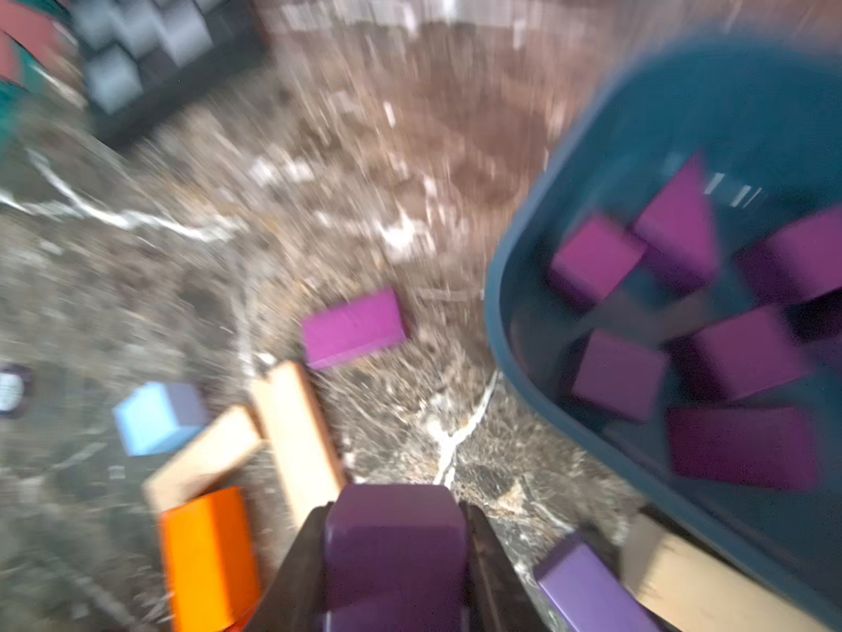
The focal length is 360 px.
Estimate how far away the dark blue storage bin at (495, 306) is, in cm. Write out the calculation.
Physical size ≈ 17.5 cm
Edges: (692, 37), (692, 532)
Size in pixels = 532 - 37 = 495 px
Distance from the camera = focal length * physical size / size in pixels = 360 * 17.5 / 495 = 12.7 cm
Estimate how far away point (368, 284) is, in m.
0.223
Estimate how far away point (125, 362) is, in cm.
25.2
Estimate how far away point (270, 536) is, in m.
0.206
